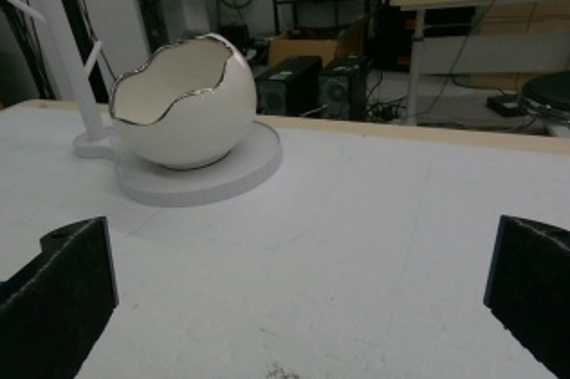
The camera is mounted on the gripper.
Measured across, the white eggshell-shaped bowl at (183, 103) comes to 12.3cm.
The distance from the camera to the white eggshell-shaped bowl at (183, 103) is 30.1cm.
